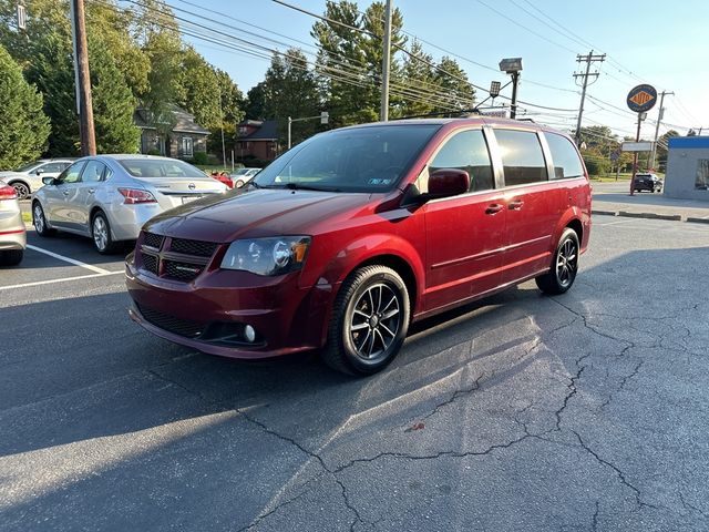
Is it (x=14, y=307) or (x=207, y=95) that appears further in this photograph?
(x=207, y=95)

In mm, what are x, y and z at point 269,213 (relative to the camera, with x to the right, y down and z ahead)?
(-572, -355, 3541)

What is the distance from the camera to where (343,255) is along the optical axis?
3395 mm

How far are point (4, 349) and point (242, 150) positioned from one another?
78.1 metres

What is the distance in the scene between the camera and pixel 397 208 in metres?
3.79

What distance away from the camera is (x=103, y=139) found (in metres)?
32.3

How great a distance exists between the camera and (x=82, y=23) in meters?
12.9

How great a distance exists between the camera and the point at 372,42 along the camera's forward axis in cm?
5144

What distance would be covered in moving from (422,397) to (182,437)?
60.0 inches

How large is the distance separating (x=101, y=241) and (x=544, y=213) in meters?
6.43

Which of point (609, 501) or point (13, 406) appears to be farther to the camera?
point (13, 406)

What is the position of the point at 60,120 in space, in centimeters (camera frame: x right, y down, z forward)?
(-1807, -895, 3225)

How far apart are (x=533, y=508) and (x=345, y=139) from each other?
11.1ft

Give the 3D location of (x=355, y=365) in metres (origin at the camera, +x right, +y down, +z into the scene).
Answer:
(0.00, 0.68, 3.59)

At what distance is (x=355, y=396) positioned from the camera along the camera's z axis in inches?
137

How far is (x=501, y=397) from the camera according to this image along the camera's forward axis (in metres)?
3.52

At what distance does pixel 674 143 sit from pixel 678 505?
3507cm

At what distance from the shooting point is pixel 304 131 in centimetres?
6072

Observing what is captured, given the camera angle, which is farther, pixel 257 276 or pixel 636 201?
pixel 636 201

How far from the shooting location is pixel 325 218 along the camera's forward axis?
3.40 m

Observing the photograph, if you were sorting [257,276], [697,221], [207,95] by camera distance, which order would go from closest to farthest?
[257,276] → [697,221] → [207,95]

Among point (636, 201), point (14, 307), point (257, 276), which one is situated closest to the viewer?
point (257, 276)

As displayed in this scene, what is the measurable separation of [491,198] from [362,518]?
10.1ft
